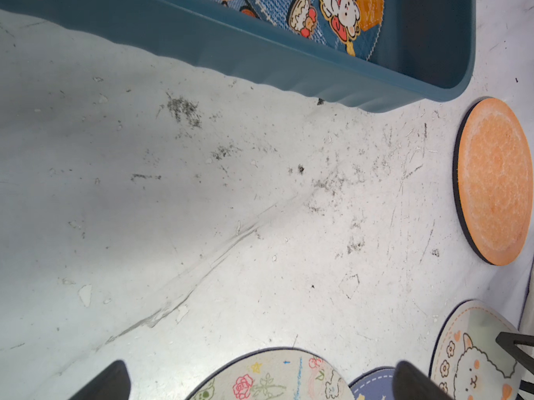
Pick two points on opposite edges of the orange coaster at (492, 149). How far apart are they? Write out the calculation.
True size ~ 21.1 cm
Opposite edges: (492, 98), (494, 264)
Size in pixels = sqrt((494 - 492)**2 + (264 - 98)**2) = 166 px
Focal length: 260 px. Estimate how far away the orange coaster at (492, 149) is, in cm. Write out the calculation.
Depth = focal length * true size / size in pixels = 260 * 21.1 / 166 = 33.0 cm
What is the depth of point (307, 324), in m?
0.215
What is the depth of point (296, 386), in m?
0.207
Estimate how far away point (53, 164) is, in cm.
14.0
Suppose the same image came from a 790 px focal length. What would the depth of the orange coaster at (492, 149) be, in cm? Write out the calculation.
Depth = focal length * true size / size in pixels = 790 * 21.1 / 166 = 100.4 cm
